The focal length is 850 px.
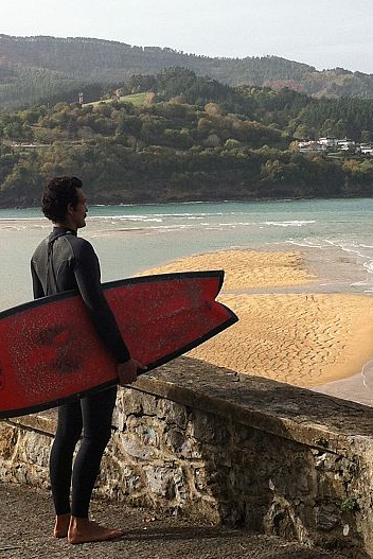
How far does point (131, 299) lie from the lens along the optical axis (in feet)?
11.4

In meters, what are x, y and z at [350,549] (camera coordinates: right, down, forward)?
(0.54, 0.90, 2.89)

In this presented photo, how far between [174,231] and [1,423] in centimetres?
4656

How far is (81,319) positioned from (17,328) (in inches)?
9.4

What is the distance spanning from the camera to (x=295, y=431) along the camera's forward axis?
9.74 ft

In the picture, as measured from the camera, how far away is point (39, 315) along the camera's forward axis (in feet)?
10.3

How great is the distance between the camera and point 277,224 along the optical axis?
2213 inches

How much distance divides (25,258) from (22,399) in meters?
34.2

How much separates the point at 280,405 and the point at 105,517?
2.85 feet

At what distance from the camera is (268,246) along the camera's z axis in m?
38.9

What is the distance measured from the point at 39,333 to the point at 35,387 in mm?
199

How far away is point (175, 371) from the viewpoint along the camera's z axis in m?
3.62

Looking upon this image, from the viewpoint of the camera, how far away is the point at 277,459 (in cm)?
308

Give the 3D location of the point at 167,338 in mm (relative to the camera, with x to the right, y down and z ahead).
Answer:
(-76, 243, 3505)

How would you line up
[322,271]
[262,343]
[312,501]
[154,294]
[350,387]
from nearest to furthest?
[312,501] → [154,294] → [350,387] → [262,343] → [322,271]

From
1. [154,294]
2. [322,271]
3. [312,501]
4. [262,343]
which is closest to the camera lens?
[312,501]

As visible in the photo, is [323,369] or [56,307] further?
[323,369]

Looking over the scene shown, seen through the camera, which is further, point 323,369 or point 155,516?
point 323,369

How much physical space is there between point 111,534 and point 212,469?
448 mm

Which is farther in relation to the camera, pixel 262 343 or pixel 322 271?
pixel 322 271

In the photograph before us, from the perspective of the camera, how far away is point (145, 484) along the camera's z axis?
3.54m

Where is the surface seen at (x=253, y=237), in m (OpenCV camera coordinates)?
(3.58, -2.26, 45.56)

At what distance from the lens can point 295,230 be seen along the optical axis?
49908 millimetres
